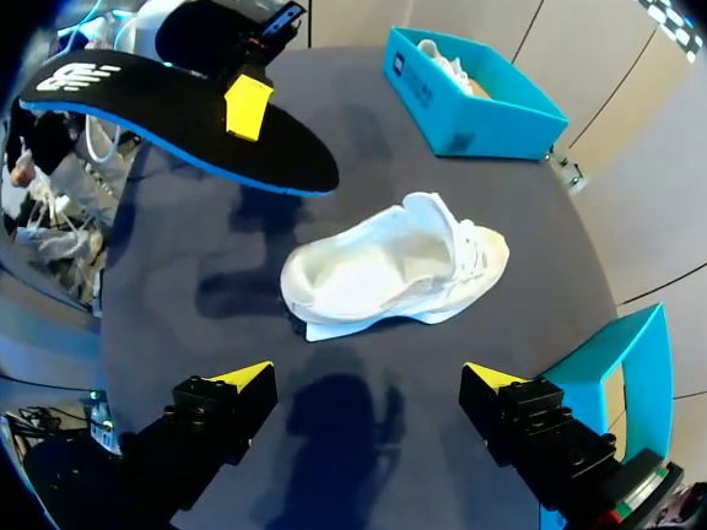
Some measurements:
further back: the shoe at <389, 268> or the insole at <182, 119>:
shoe
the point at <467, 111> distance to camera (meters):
0.325
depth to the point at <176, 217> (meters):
0.351
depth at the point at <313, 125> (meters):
0.439
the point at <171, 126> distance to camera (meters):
0.089
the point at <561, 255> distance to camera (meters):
0.369
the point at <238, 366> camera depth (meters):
0.278
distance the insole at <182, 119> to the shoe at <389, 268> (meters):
0.247
